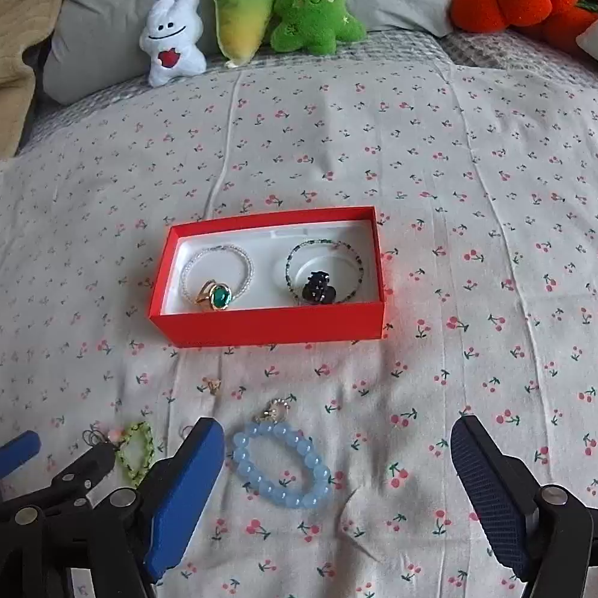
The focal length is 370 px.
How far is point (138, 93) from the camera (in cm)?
52.2
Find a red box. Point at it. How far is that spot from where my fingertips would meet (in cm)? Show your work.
Where the fingertips would meet: pixel (342, 427), depth ≈ 12.9 cm
Red box: pixel (271, 326), depth ≈ 27.1 cm
Forward = object depth - fingertip depth = 27.1 - 12.9 = 14.2 cm
Right of the fingertips ≈ -5.1 cm
Down from the fingertips ≈ -3.6 cm
Straight-line distance = √(forward² + right² + down²) = √(14.2² + (-5.1)² + (-3.6)²) = 15.5 cm
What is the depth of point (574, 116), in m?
0.378
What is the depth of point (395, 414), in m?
0.261
